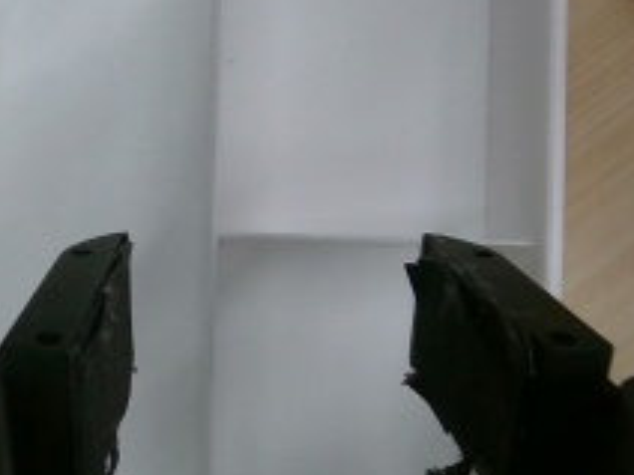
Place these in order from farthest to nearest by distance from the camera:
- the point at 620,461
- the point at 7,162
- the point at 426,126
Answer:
the point at 426,126 → the point at 7,162 → the point at 620,461

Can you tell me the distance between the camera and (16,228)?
0.159m

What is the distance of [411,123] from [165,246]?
2.88 inches

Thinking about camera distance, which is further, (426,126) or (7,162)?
(426,126)

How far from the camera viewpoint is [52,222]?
0.527 ft

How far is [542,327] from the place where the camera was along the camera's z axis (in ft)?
0.267

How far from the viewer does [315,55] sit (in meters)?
0.175

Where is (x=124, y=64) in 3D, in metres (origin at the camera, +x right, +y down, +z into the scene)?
(-0.051, -0.045, 0.166)

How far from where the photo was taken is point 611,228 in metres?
0.189

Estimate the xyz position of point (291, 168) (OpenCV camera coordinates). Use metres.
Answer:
(-0.007, -0.018, 0.173)

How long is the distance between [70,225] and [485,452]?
0.386ft

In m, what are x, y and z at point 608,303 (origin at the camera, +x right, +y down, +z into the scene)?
(0.078, 0.018, 0.189)

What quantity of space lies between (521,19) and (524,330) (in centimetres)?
12.9

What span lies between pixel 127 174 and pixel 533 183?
104 millimetres

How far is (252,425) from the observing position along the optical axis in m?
0.169

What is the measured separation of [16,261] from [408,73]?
115 mm

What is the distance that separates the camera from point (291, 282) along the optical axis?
0.566 ft

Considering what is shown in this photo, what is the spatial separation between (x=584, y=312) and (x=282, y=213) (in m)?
0.087

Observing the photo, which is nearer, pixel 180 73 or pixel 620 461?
pixel 620 461

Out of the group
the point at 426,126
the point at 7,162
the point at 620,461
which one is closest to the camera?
the point at 620,461

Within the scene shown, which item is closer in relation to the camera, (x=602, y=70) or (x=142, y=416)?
(x=142, y=416)

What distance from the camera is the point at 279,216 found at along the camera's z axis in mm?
172

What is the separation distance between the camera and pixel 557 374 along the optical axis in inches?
3.06
